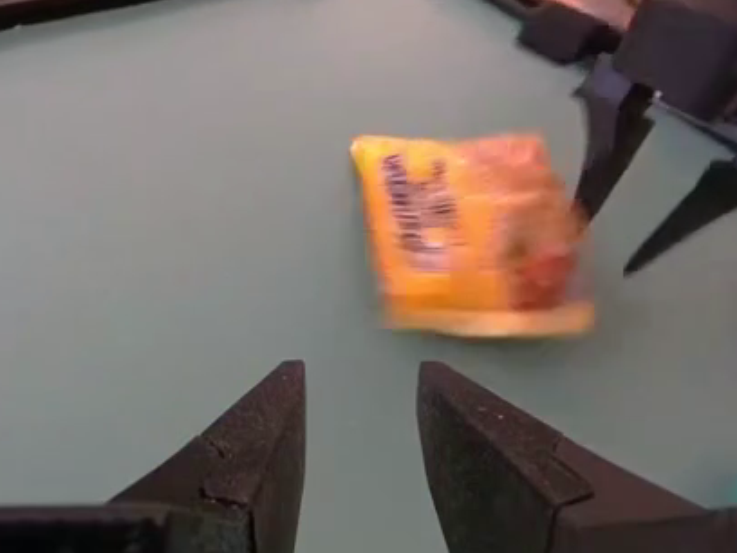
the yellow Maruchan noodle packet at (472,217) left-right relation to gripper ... right
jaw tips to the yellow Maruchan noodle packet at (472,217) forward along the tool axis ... 19.1 cm
